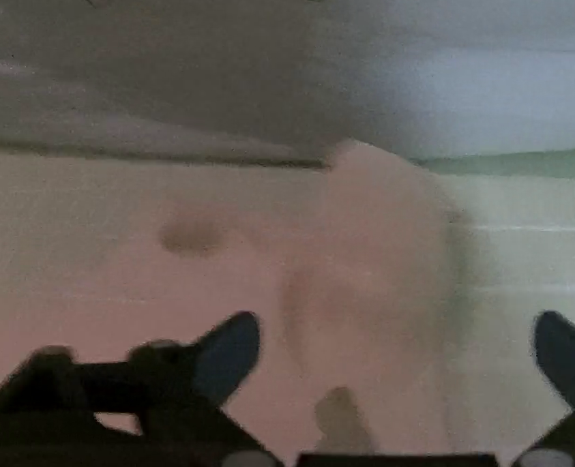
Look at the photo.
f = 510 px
Q: Tell me how far it is between the spot at pixel <301, 364> and the spot at pixel <376, 138>. (in cm)
A: 14.4 cm.
Q: Depth-wise, which is further back, the spot at pixel <301, 364> or the spot at pixel <354, 135>?
A: The spot at pixel <354, 135>.
Q: Please tell me the depth of the spot at pixel <131, 290> as seen from the camera. (in cm)
A: 25.8 cm.
Q: camera to the spot at pixel <325, 262> distance pls
(in cm)
A: 25.9 cm.
